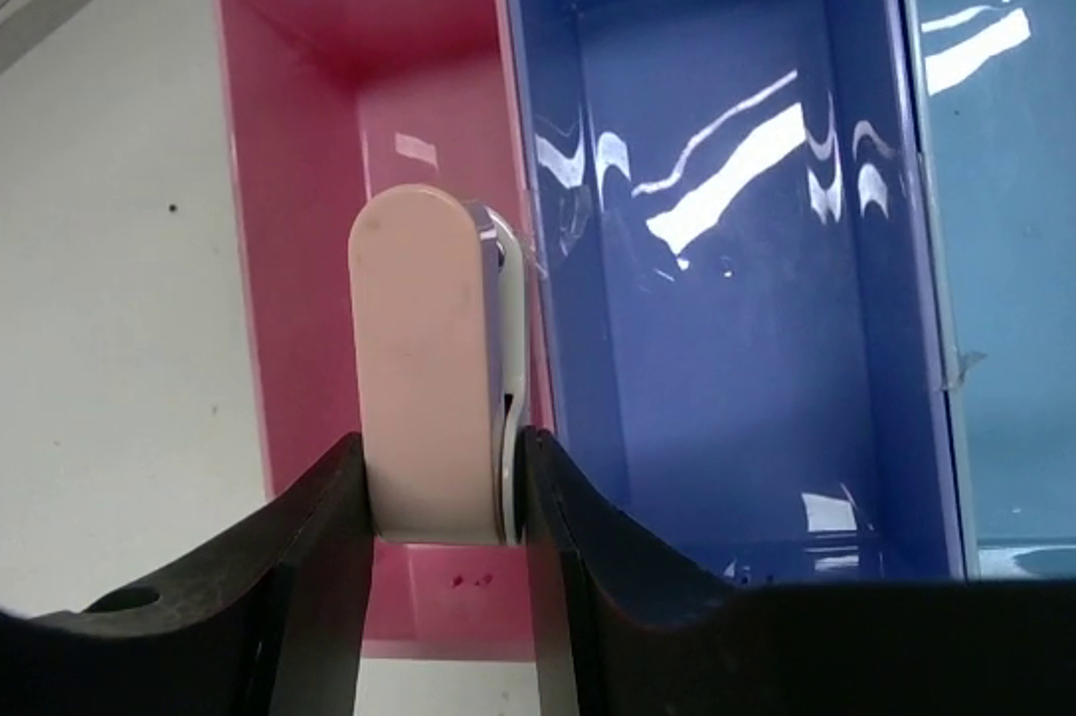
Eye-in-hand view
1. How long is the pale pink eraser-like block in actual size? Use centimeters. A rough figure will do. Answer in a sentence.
At full length, the pale pink eraser-like block measures close to 6 cm.
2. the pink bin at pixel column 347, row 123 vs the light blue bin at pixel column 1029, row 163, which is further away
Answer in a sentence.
Of the pink bin at pixel column 347, row 123 and the light blue bin at pixel column 1029, row 163, the one with the larger depth is the pink bin.
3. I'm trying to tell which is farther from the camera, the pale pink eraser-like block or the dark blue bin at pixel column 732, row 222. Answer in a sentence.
Comparing the pale pink eraser-like block with the dark blue bin at pixel column 732, row 222, the object at greater depth is the dark blue bin.
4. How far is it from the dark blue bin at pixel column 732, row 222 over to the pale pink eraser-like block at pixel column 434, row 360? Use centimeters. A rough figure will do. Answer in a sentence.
The distance of the dark blue bin at pixel column 732, row 222 from the pale pink eraser-like block is about 13 cm.
